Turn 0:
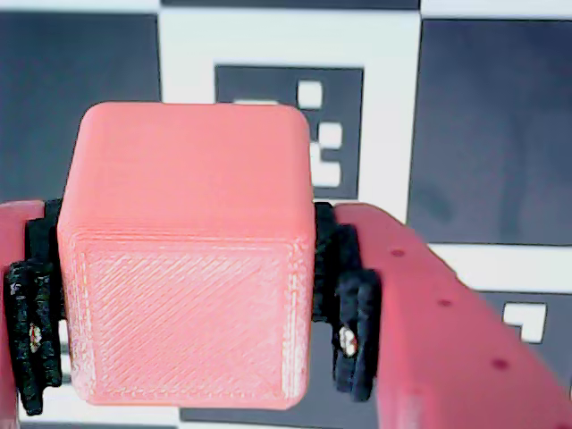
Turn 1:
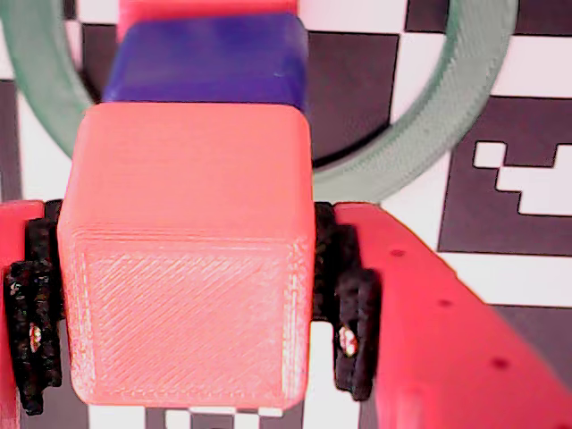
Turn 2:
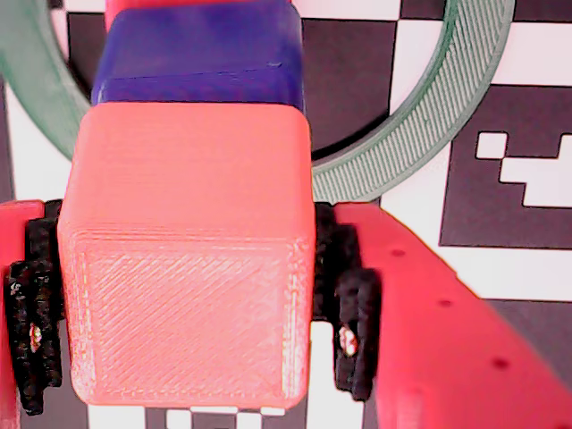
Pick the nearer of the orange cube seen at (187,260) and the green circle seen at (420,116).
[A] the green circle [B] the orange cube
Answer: B
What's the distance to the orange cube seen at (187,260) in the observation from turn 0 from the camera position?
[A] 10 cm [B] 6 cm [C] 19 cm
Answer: A
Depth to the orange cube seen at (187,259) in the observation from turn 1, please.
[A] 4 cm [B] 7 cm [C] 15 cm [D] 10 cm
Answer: D
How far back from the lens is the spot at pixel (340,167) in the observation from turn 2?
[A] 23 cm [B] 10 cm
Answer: A
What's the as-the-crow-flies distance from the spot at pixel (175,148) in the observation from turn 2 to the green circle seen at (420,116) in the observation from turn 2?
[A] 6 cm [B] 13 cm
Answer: B
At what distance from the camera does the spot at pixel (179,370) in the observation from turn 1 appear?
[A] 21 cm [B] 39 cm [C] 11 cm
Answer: C
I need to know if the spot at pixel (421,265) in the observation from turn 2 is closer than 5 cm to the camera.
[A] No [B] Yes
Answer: A
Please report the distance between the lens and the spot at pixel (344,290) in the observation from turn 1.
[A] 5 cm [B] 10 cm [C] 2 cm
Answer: B
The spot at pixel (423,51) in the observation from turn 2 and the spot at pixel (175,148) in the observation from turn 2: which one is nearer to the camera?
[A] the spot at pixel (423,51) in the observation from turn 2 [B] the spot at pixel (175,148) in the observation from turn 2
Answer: B
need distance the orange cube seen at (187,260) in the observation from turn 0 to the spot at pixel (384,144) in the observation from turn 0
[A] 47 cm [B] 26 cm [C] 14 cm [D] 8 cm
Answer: C
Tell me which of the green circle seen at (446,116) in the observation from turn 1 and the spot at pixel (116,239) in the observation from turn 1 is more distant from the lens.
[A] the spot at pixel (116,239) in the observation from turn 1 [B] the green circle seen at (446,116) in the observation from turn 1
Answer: B
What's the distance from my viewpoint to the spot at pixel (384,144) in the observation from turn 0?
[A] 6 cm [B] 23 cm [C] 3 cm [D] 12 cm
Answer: B
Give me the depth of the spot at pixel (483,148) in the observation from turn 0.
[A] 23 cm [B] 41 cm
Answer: A
